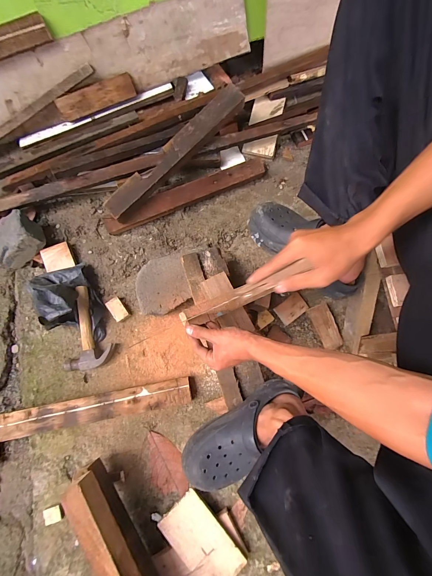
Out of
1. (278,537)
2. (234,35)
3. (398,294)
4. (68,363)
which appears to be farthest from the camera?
(234,35)

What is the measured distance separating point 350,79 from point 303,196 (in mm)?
196

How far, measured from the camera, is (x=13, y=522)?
2.038 ft

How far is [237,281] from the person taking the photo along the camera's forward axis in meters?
0.73

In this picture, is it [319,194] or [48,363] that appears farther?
[48,363]

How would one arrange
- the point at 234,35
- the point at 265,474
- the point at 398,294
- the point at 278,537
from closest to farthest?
the point at 278,537
the point at 265,474
the point at 398,294
the point at 234,35

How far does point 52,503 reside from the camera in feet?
1.99

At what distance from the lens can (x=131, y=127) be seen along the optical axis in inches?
29.94

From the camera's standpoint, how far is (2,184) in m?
0.71

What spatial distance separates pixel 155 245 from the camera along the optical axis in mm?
776

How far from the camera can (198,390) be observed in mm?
670

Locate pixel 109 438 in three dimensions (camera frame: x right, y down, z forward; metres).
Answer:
(-0.259, 0.364, 0.644)

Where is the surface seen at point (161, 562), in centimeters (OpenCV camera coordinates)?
(-11.4, 57.8, 55.8)

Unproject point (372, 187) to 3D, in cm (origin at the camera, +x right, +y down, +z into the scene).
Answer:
(25.3, -16.3, 42.9)

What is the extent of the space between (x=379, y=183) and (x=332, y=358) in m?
0.29

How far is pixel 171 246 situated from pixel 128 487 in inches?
24.24

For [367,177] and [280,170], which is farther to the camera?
[280,170]

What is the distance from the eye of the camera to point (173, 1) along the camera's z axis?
741mm

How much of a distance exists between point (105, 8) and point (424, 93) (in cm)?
85.0

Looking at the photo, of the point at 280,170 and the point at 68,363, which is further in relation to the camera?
the point at 280,170

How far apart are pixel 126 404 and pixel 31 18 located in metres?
0.96

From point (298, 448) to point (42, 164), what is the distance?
89.3 cm

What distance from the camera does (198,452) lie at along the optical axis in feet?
1.64
